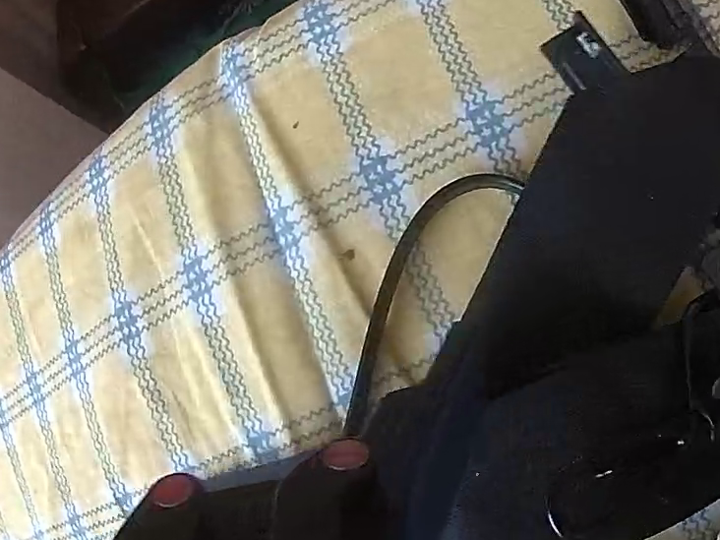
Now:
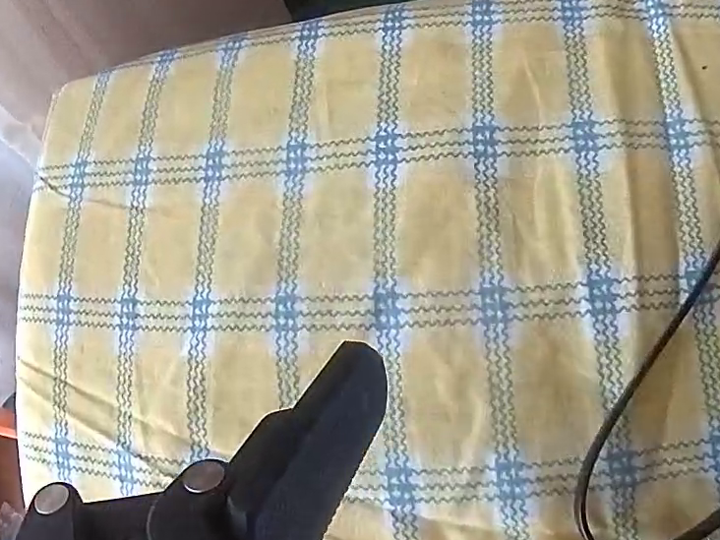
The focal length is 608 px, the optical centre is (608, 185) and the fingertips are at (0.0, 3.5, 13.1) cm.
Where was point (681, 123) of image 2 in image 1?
[283, 214]
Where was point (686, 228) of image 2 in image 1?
[322, 345]
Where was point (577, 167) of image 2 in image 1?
[200, 318]
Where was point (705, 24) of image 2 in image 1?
[288, 66]
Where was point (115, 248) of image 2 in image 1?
out of view
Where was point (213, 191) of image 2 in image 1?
[8, 436]
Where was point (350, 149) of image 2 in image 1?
[56, 367]
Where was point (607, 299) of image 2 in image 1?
[271, 455]
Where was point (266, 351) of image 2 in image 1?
out of view
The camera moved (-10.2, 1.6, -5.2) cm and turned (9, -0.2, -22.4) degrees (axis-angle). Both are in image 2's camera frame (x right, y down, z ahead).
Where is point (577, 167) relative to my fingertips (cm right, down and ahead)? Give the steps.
Match in image 1: (200, 318)
Lens distortion: too large to triangulate
Depth ≈ 17.5 cm
Right of the camera = (x - centre x) × depth / focal length = (577 - 608) × 17.5 / 608 = -0.9 cm
Down from the camera = (y - centre y) × depth / focal length = (167 - 185) × 17.5 / 608 = -0.5 cm
From the fingertips = (right, down, depth) - fingertips = (-0.9, -0.5, 17.5) - (0.0, 3.5, 13.1) = (-0.9, -4.0, 4.4) cm
If I closed now, would that point be between the fingertips? no
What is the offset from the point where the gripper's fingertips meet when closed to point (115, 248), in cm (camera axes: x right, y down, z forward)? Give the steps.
Match in image 1: out of view, so can't triangulate
Depth ≈ 14.4 cm
Right of the camera ≈ -15.5 cm
Down from the camera ≈ 2.0 cm
From the fingertips = (right, down, depth) - fingertips = (-15.5, 2.0, 14.4) - (0.0, 3.5, 13.1) = (-15.5, -1.5, 1.3) cm
If I closed now, would that point be between the fingertips? no
